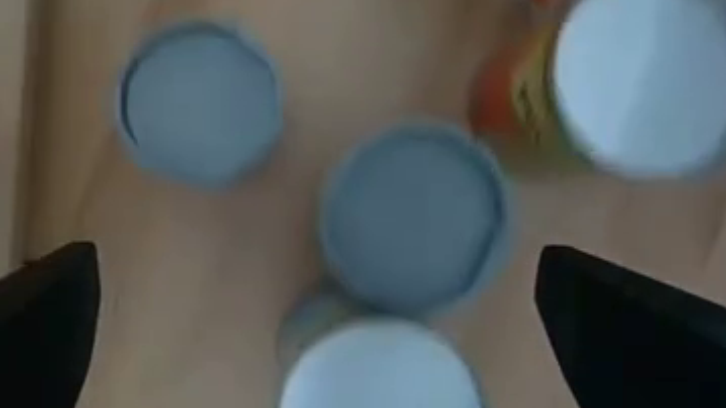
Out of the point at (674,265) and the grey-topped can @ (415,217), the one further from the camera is the point at (674,265).
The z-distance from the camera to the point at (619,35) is 0.221 m.
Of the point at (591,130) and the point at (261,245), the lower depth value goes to the point at (591,130).
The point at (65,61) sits 0.286 m from the camera.
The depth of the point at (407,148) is 0.232 m.
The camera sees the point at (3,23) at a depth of 0.241 m.
